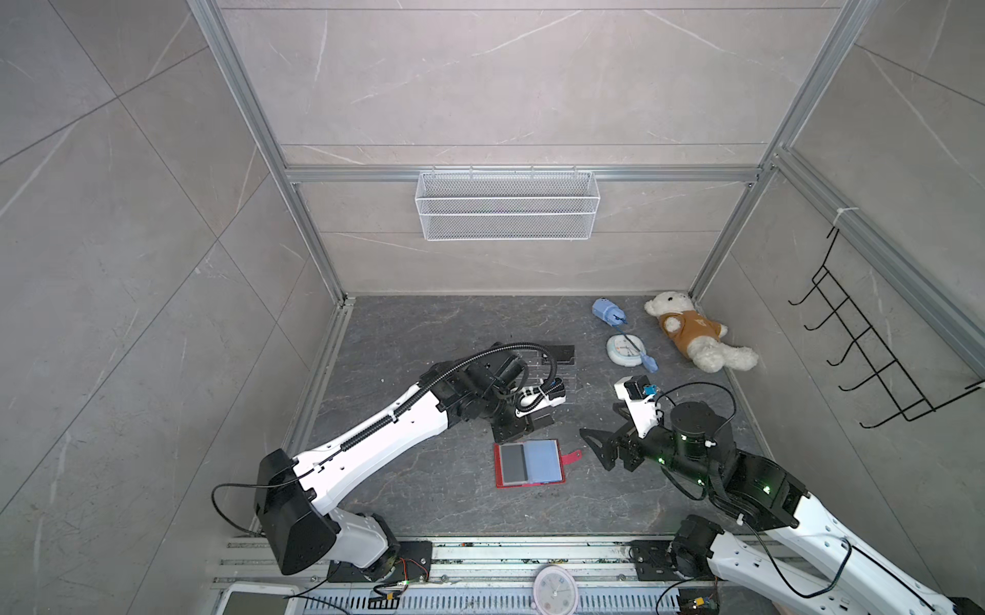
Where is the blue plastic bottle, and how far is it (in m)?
(605, 309), 1.115 m
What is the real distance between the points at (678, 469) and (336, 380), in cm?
86.9
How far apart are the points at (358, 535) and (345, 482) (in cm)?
18.4
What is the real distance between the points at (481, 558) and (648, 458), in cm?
42.0
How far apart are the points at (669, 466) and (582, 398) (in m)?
0.435
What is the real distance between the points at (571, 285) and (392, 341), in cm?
60.5
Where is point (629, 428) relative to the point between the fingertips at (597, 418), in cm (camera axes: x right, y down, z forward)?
2.6, -0.6, -9.1
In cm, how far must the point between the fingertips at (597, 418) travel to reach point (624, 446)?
10.3
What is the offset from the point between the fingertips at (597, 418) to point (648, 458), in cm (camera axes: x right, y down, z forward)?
5.4, 4.0, -9.8
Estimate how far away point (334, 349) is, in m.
1.119
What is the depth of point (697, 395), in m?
1.001
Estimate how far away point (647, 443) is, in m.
0.584
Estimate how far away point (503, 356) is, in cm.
55.8
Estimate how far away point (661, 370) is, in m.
1.037
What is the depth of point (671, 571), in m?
0.737
